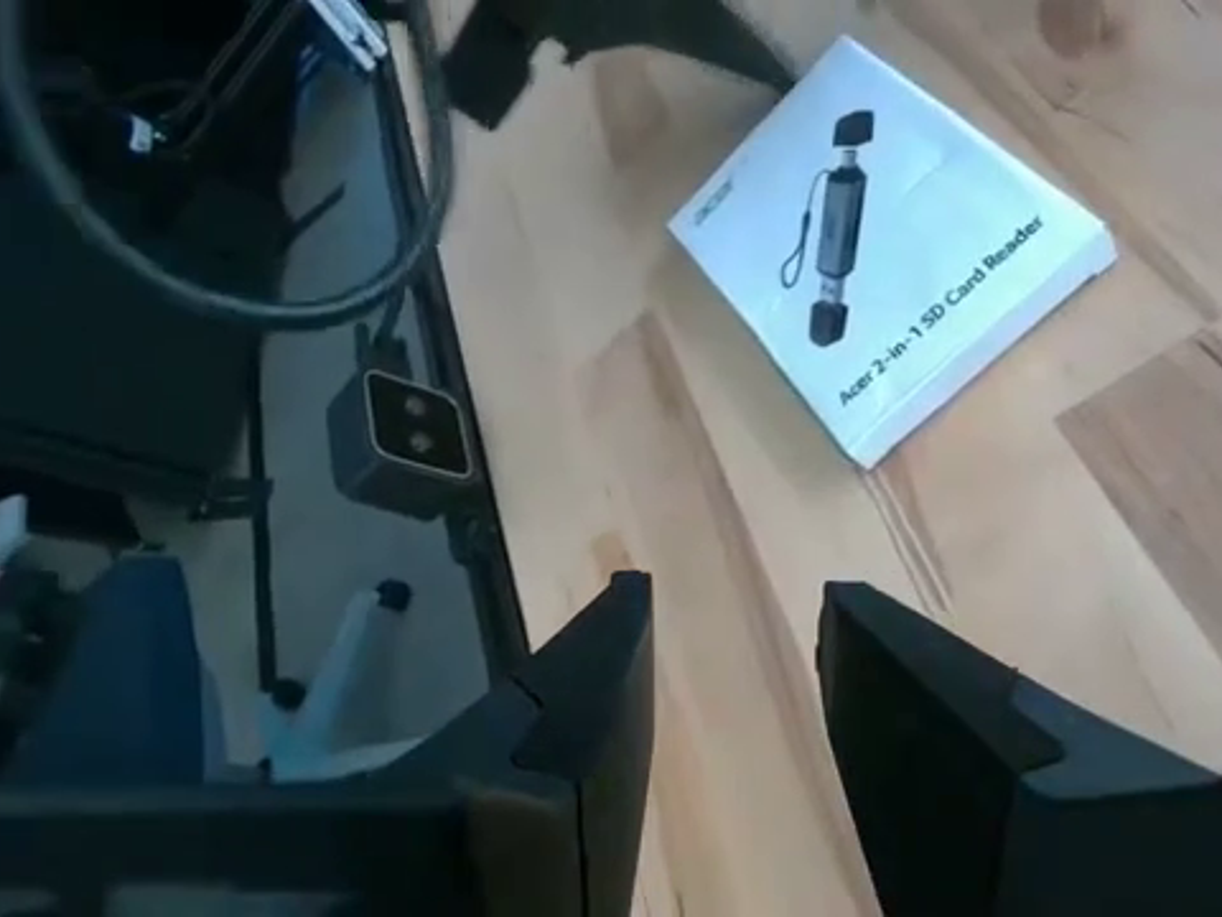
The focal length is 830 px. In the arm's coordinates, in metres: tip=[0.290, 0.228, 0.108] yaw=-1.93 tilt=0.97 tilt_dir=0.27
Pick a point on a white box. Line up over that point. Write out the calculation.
White box: at (971, 245)
Going straight down, the gripper lands at: (1039, 680)
Gap right in the picture ≈ 0.005 m (measured parallel to the ground, though from here the point appears left of the landing spot)
Gap up in the picture ≈ 0.110 m
Picture right, in the arm's axes = (cos(yaw), sin(yaw)) = (cos(-1.93), sin(-1.93)) = (-0.352, -0.936)
Picture up, in the arm's axes = (-sin(yaw), cos(yaw)) = (0.936, -0.352)
Move = gap right × picture right + gap up × picture up = 0.005 × (-0.352, -0.936) + 0.110 × (0.936, -0.352) = (0.101, -0.043) m
New position = tip + move = (0.290, 0.228) + (0.101, -0.043) = (0.391, 0.185) m
Distance to move = √(0.101² + (-0.043)²) = 0.110 m
Lined up before the move (within 0.02 m)? 0.110 ≥ 0.02, so no
